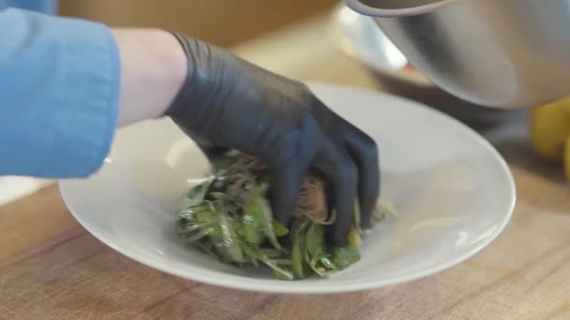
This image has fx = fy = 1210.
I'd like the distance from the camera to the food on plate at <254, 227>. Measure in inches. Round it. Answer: 31 inches
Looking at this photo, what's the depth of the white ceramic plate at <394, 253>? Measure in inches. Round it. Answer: 31 inches
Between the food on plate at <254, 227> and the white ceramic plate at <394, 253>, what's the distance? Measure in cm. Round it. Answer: 9 centimetres
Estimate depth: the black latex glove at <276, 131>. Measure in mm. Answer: 751 millimetres
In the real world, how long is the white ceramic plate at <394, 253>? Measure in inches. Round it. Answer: 12 inches
